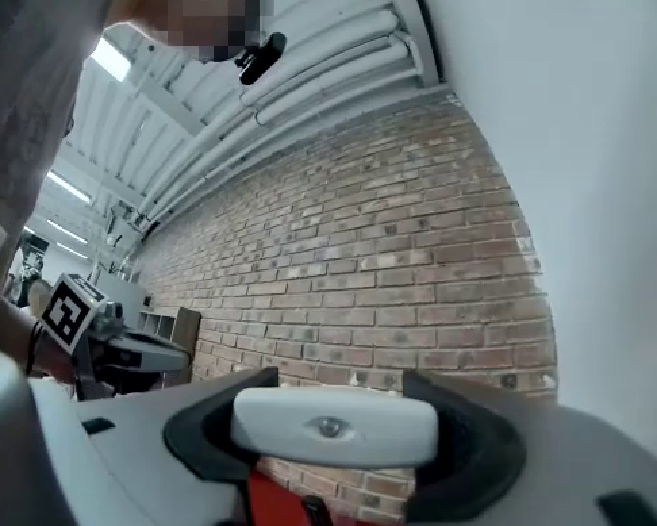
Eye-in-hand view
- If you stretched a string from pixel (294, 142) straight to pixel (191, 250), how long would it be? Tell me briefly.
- My estimate is 1.19 m.
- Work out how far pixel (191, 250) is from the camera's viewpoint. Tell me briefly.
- It's 1.53 m away.
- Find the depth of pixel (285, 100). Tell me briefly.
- About 1.06 m.
